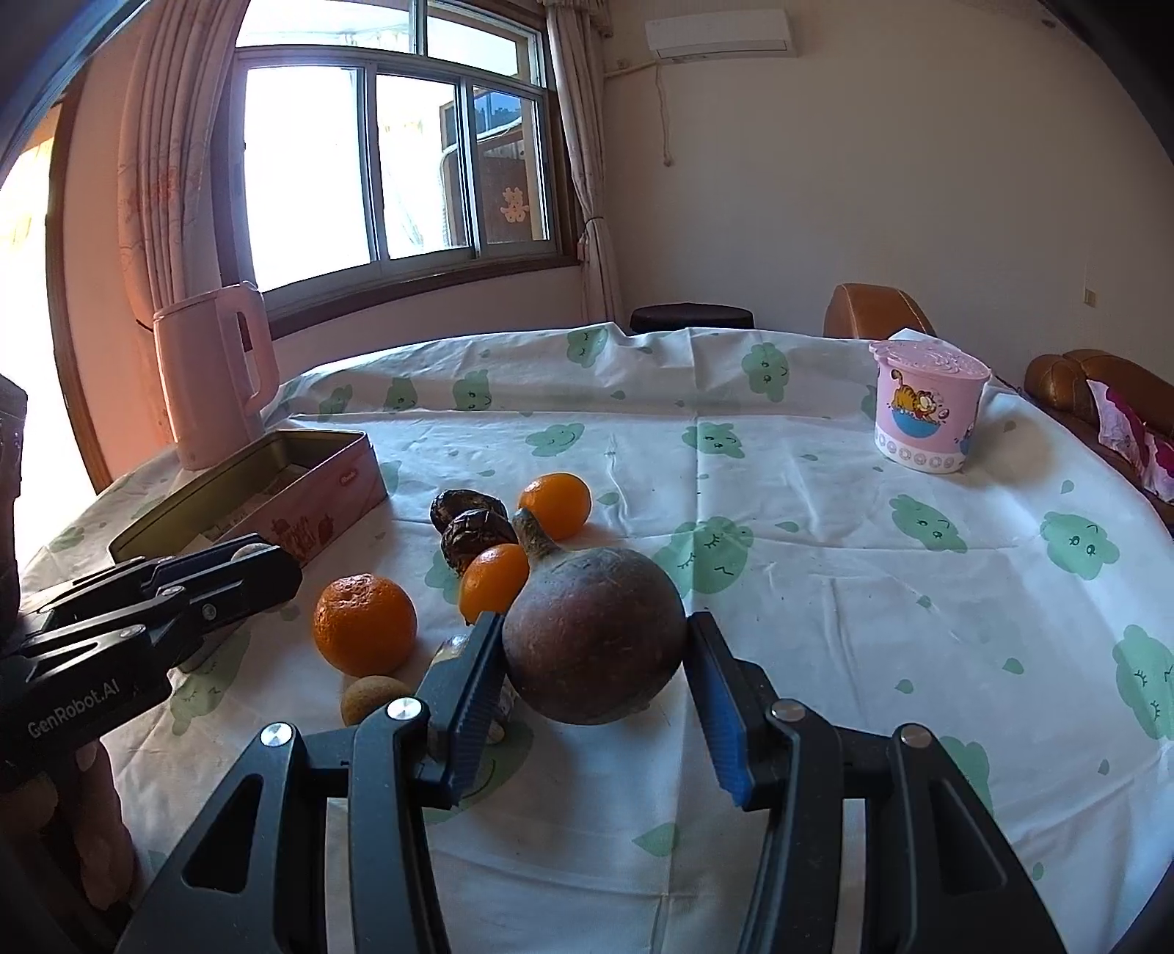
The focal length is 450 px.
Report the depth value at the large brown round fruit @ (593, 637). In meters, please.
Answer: 0.094 m.
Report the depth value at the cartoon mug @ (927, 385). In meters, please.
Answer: 0.244 m.
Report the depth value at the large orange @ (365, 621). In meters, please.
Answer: 0.155 m.
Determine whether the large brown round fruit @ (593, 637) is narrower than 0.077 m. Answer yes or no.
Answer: Yes.
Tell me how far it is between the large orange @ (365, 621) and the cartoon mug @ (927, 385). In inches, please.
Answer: 14.1 in.
